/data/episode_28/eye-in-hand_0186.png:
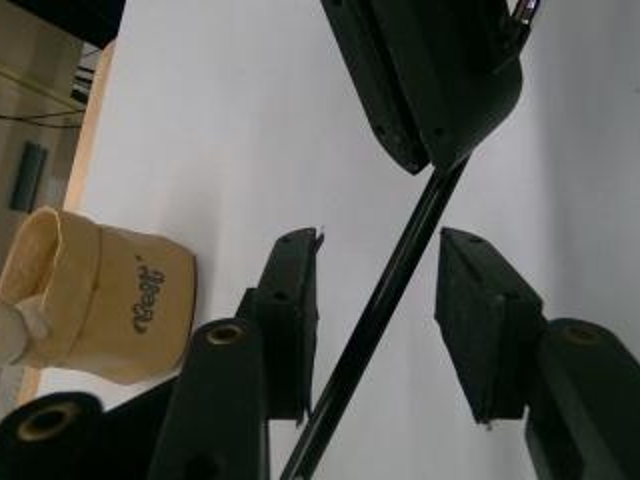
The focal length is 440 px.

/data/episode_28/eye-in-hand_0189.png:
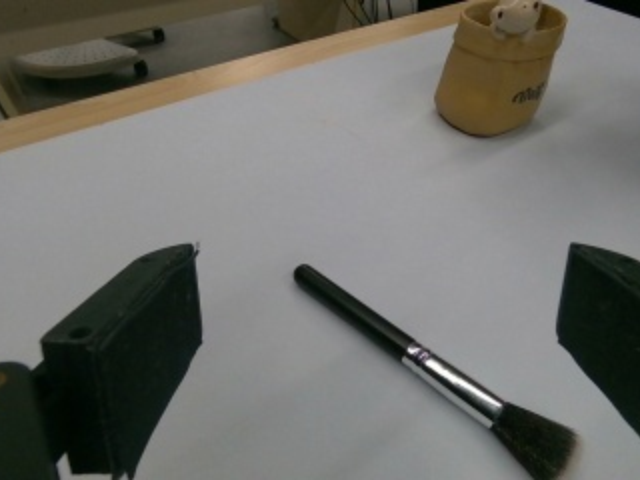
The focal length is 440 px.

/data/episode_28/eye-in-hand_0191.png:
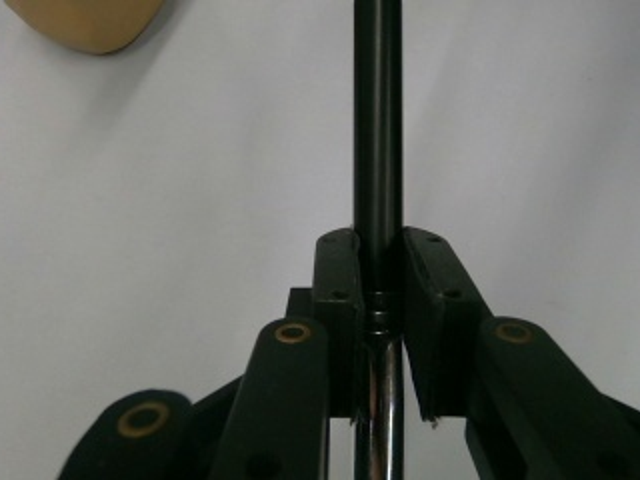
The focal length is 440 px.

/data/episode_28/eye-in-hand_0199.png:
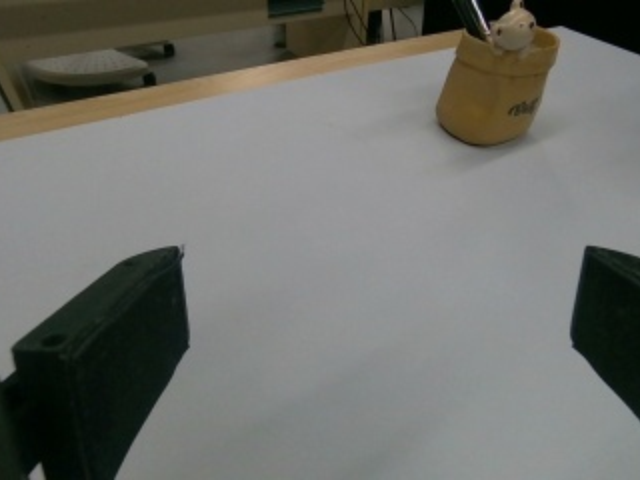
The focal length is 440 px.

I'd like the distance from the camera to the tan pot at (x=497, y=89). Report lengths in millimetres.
The z-distance from the camera to the tan pot at (x=497, y=89) is 320 millimeters.
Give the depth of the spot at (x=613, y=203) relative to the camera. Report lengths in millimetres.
The distance between the lens and the spot at (x=613, y=203) is 301 millimeters.
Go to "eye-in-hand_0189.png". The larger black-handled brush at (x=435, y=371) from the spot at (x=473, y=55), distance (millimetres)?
Going straight from the larger black-handled brush at (x=435, y=371) to the spot at (x=473, y=55) covers 224 millimeters.
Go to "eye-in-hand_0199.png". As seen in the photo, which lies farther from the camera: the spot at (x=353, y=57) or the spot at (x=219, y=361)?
Between the spot at (x=219, y=361) and the spot at (x=353, y=57), the one that lies farther from the camera is the spot at (x=353, y=57).
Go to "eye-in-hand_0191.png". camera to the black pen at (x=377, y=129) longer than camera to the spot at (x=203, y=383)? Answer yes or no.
no
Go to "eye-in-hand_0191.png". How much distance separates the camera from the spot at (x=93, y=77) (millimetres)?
From the lens, the spot at (x=93, y=77) is about 221 millimeters away.
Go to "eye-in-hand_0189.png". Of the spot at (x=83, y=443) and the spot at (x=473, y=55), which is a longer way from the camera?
When the spot at (x=83, y=443) and the spot at (x=473, y=55) are compared by camera distance, the farther is the spot at (x=473, y=55).
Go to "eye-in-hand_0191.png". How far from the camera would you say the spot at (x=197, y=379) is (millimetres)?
Seen from the camera, the spot at (x=197, y=379) lies at a depth of 186 millimeters.
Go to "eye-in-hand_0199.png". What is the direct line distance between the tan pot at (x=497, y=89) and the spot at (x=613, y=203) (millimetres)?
distance from the tan pot at (x=497, y=89) to the spot at (x=613, y=203) is roughly 118 millimeters
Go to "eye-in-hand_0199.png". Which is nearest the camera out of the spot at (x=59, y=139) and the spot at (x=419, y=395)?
Of the two, the spot at (x=59, y=139) and the spot at (x=419, y=395), the one nearest the camera is the spot at (x=419, y=395).
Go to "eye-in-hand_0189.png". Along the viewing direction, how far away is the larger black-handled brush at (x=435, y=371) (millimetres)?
Relative to the camera, the larger black-handled brush at (x=435, y=371) sits at a depth of 188 millimeters.
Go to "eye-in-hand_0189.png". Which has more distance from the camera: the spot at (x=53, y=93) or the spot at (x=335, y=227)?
Between the spot at (x=335, y=227) and the spot at (x=53, y=93), the greater distance from the camera belongs to the spot at (x=53, y=93).
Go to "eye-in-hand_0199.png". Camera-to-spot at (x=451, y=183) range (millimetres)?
The z-distance from the camera to the spot at (x=451, y=183) is 315 millimeters.
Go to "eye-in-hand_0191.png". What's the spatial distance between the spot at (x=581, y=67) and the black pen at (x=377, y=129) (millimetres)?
The spot at (x=581, y=67) and the black pen at (x=377, y=129) are 186 millimeters apart.
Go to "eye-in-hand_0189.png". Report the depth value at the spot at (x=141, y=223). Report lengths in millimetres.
The depth of the spot at (x=141, y=223) is 272 millimeters.
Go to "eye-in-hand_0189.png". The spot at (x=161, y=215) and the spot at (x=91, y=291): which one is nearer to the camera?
For the spot at (x=161, y=215) versus the spot at (x=91, y=291), closer to the camera is the spot at (x=91, y=291).
